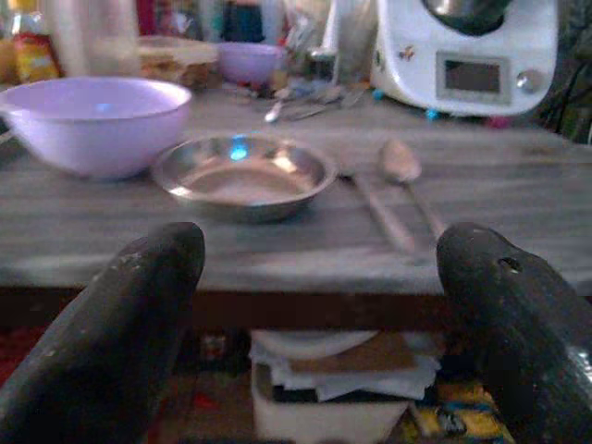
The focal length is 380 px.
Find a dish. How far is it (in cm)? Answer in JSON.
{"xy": [242, 172], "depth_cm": 34.4}
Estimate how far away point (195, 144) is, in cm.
33.0
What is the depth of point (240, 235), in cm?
27.6
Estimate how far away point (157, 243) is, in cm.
7.9
